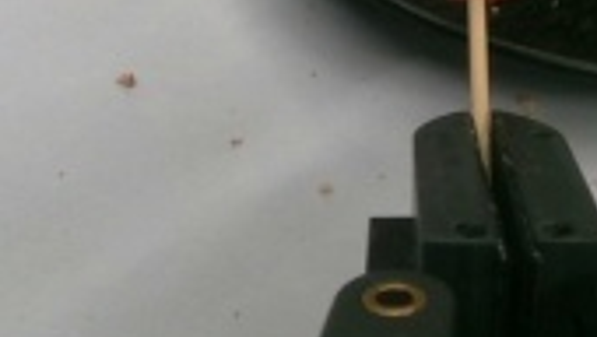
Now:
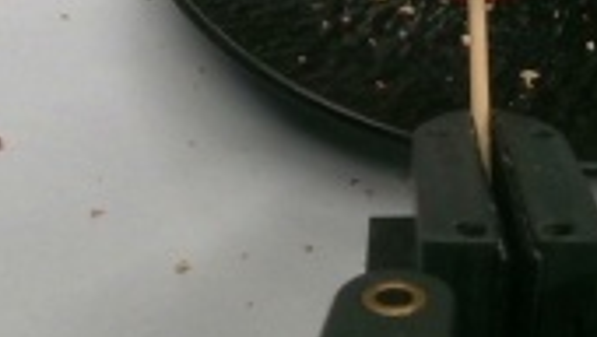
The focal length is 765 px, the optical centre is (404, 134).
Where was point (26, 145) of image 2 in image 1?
[158, 81]
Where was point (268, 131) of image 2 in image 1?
[383, 61]
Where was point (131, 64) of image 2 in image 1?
[242, 2]
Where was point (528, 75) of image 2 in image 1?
out of view
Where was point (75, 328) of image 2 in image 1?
[236, 247]
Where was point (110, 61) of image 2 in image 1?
out of view
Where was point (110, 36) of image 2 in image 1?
out of view
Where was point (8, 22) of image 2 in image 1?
out of view
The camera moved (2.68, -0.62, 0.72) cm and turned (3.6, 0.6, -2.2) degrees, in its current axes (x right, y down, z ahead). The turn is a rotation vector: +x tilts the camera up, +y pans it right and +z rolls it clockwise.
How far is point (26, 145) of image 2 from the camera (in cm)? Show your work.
In image 1: (158, 81)
Lens distortion: small
Without the rotation = (158, 81) rotated by (-3.6, -0.6, 2.2) degrees = (151, 119)
Shift in x = 151 - 26 = 125 px
Pixels from centre = 151 - 404 = -253 px
Depth = (focal length × move right - pixels from centre × move ahead) / shift = (765 × 2.68 - (-253) × 0.72) / 125 = (2050.2 - (-182.16)) / 125 = 2232.36 / 125 = 17.9 cm
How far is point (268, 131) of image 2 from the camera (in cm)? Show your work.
In image 1: (383, 61)
Lens distortion: small
Without the rotation = (383, 61) rotated by (-3.6, -0.6, 2.2) degrees = (377, 108)
Shift in x = 377 - 268 = 109 px
Pixels from centre = 377 - 404 = -27 px
Depth = (focal length × move right - pixels from centre × move ahead) / shift = (765 × 2.68 - (-27) × 0.72) / 109 = (2050.2 - (-19.44)) / 109 = 2069.64 / 109 = 19.0 cm
